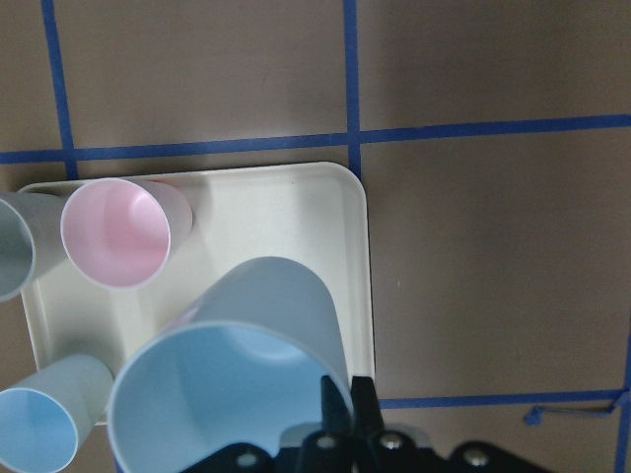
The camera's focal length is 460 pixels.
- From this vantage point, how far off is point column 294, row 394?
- around 187 mm
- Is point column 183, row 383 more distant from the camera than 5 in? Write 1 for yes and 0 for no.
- 1
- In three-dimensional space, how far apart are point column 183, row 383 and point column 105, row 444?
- around 345 mm
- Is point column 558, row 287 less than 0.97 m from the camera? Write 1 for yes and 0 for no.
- 1
